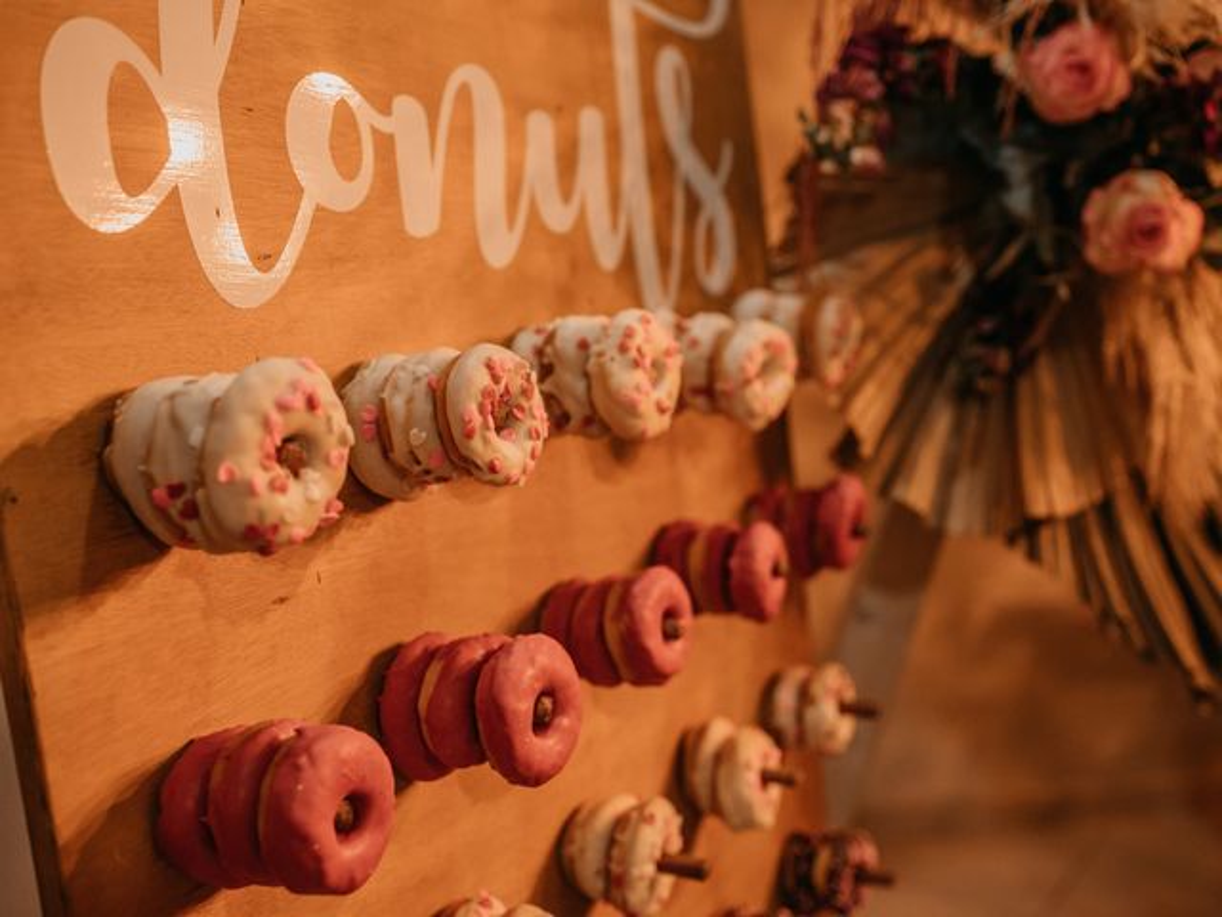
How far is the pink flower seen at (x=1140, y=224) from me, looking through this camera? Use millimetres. Approximately 1219 mm.
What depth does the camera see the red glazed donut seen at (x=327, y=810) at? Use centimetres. The camera is 76.4 cm from the red glazed donut seen at (x=327, y=810).
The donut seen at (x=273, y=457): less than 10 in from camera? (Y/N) N
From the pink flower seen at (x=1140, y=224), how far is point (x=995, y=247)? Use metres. approx 0.165 m
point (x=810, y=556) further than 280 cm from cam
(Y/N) N
